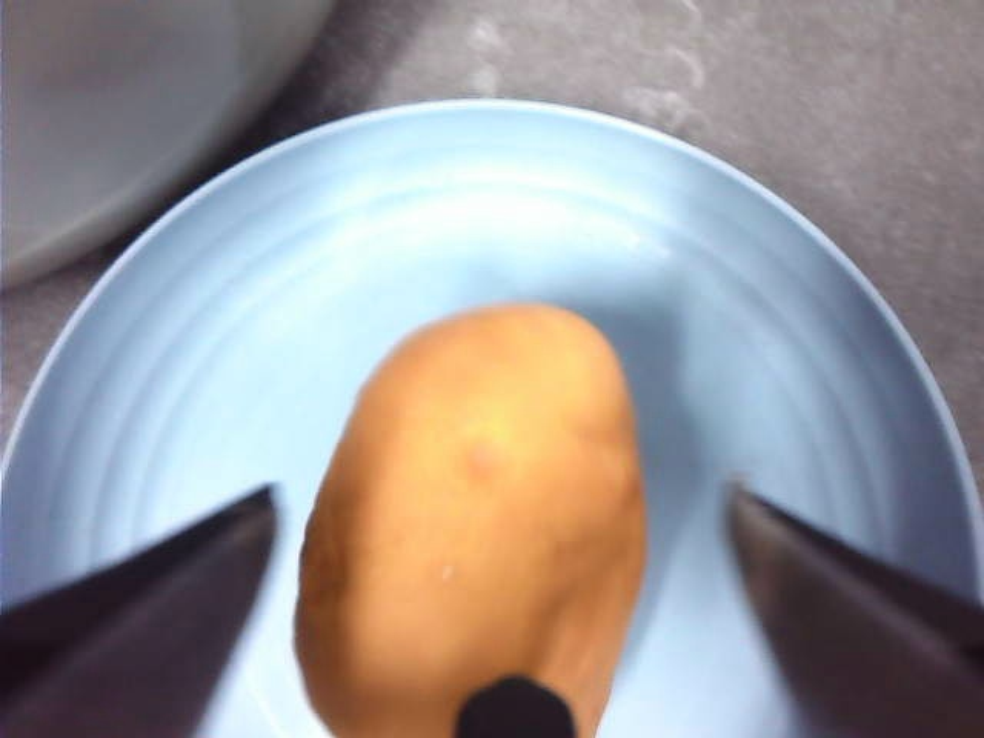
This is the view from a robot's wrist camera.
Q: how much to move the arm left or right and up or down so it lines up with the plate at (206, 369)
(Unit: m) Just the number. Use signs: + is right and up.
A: [-0.073, 0.010]
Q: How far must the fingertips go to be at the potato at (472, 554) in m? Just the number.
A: 0.030
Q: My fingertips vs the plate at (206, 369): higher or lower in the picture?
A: lower
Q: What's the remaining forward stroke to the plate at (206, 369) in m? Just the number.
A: 0.043
